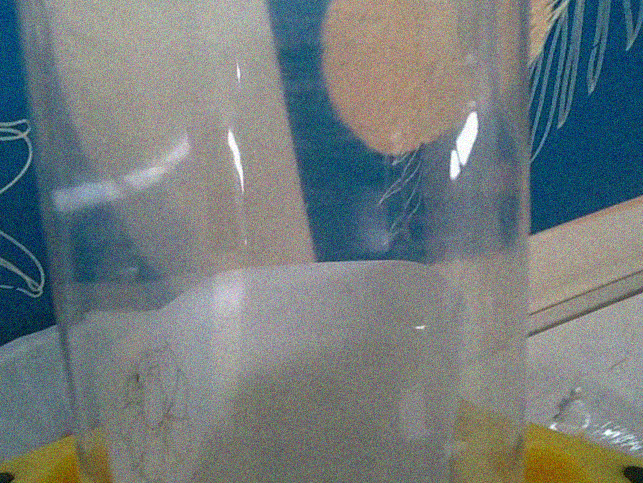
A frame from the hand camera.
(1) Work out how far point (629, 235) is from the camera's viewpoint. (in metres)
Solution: 0.549
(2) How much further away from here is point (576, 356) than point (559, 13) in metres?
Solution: 0.182
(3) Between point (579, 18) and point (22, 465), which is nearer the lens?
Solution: point (22, 465)
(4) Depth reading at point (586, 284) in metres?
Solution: 0.580
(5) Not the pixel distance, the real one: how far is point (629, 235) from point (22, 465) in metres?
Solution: 0.629
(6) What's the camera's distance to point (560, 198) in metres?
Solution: 0.465
